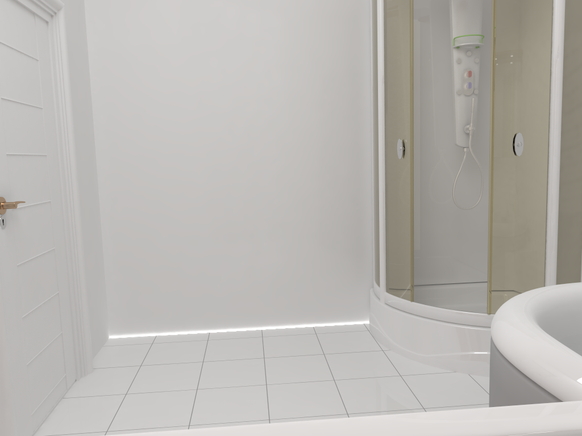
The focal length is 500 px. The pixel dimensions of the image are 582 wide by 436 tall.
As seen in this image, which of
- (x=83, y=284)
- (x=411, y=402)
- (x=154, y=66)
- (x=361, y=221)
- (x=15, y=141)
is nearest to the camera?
(x=15, y=141)

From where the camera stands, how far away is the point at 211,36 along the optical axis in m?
3.02

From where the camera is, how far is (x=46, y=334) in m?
2.21

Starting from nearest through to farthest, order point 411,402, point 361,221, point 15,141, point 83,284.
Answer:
point 15,141, point 411,402, point 83,284, point 361,221

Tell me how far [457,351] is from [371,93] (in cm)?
157

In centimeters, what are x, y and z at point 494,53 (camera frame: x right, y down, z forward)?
(93, -75, 230)

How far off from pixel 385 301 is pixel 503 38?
1.49 m

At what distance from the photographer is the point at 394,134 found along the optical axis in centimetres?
271

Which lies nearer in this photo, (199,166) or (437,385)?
(437,385)

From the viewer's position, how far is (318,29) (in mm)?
3066

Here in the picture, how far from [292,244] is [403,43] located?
1357mm

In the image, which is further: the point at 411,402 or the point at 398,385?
the point at 398,385

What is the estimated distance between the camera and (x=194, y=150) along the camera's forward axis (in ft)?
10.1

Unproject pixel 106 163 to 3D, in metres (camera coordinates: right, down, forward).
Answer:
(-1.12, -0.33, 3.05)

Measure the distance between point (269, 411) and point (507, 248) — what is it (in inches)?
52.6

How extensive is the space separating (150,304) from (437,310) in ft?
5.71

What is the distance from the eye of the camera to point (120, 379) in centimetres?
256

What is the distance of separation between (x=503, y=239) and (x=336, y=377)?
105 cm

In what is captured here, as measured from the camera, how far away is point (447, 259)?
3.28m

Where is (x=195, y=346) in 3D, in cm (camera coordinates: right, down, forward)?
(-56, 76, 299)

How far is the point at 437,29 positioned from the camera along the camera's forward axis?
3106 mm

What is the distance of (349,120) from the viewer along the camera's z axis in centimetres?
315

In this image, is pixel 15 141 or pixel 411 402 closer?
pixel 15 141
